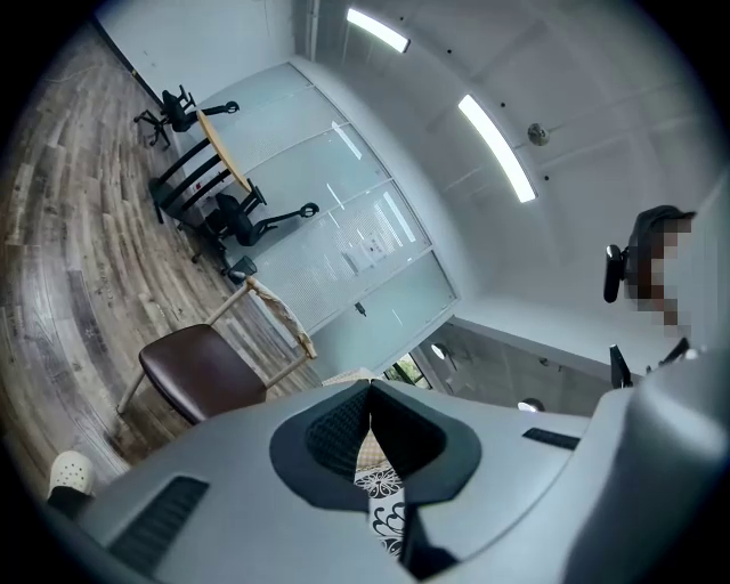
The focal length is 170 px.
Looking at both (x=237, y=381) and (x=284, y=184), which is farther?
(x=284, y=184)

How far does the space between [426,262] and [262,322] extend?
221.8 cm

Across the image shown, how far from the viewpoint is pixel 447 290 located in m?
2.504

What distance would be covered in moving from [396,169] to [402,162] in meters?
0.169

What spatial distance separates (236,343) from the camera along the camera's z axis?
1142 mm

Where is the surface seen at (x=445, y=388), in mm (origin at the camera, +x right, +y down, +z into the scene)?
(2698, 3204, 5327)

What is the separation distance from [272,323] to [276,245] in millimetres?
932

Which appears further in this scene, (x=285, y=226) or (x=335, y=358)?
(x=335, y=358)

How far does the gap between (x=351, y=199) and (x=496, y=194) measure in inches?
81.40

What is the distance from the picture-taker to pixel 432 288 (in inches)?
95.92

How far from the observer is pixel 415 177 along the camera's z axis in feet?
7.153

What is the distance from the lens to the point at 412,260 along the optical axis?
2296mm

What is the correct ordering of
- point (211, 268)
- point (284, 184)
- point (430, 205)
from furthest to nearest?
point (430, 205), point (284, 184), point (211, 268)

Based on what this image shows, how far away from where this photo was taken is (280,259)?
6.246ft

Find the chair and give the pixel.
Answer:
[200,370]

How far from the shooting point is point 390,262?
2.227 m

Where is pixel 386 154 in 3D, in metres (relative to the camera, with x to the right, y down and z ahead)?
(0.261, -2.008, 2.048)

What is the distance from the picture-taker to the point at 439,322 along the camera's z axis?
8.101 ft
